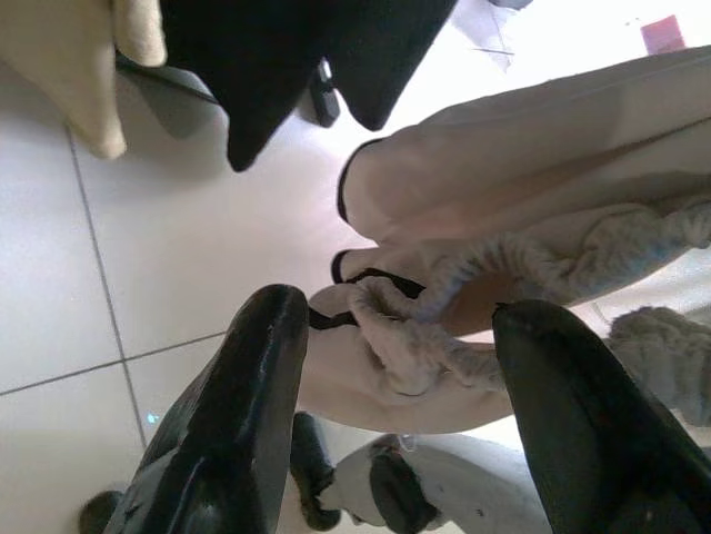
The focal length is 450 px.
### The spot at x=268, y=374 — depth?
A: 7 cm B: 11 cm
A

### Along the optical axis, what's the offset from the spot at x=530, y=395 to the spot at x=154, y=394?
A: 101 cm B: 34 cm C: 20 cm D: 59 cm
D

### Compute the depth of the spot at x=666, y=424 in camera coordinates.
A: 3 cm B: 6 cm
B

